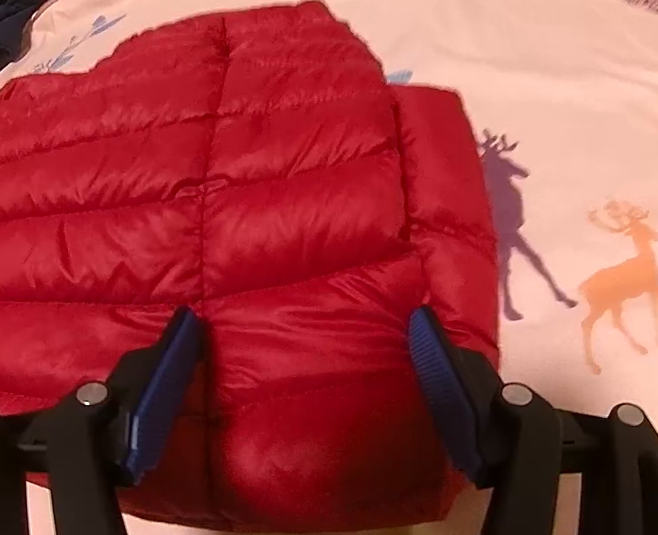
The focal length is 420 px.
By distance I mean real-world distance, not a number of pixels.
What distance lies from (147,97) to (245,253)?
8.7 cm

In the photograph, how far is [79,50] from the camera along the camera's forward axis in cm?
44.0

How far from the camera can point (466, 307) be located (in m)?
0.11

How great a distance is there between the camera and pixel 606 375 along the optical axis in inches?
4.90

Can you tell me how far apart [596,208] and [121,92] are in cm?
22.1

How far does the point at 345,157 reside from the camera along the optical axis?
13.0 centimetres

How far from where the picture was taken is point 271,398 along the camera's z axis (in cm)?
10.4

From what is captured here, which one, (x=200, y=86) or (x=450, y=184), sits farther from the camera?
(x=200, y=86)

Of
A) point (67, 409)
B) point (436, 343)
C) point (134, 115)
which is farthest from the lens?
point (134, 115)

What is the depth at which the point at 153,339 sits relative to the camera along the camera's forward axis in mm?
109

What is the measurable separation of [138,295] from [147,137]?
0.06m

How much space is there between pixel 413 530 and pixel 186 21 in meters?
0.27

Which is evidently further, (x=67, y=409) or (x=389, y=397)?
(x=389, y=397)

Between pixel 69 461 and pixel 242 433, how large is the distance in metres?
0.05

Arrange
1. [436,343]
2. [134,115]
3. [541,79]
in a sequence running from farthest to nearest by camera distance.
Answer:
[541,79] > [134,115] > [436,343]

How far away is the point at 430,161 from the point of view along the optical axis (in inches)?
5.23

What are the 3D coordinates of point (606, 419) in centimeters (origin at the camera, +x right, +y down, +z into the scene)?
(6.1, 3.6, 7.3)

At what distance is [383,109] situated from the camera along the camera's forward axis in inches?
5.52

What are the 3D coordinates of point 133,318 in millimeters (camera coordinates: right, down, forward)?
(-56, 16, 112)

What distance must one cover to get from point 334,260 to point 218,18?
183mm

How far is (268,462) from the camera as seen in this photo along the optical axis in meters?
0.10

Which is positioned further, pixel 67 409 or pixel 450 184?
pixel 450 184

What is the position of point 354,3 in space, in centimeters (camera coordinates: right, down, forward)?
(2.7, -24.2, 33.1)
